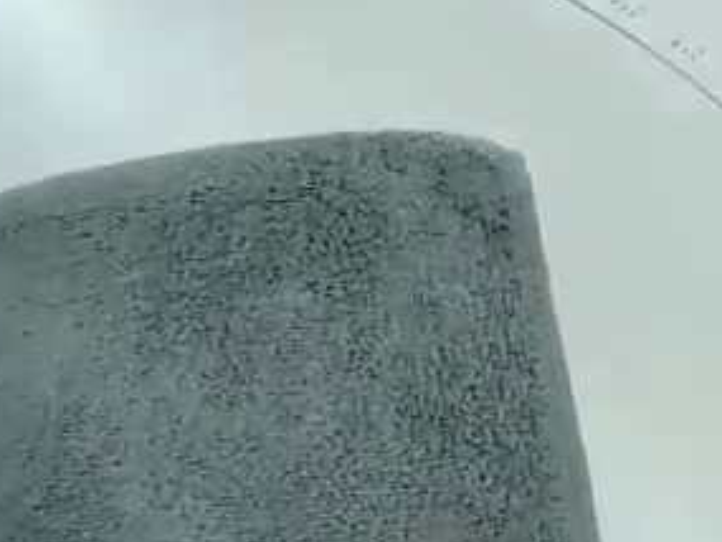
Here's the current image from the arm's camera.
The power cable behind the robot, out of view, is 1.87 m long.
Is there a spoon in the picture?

No, there isn't.

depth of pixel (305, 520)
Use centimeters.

10.6 cm

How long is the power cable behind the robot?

The power cable is 1.87 m long.

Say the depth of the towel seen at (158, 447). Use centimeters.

11.4 cm

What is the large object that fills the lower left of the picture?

It looks like a towel with a rough, looped texture.

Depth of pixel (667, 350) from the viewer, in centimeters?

14.7 cm

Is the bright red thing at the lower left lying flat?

It's grey, not red.

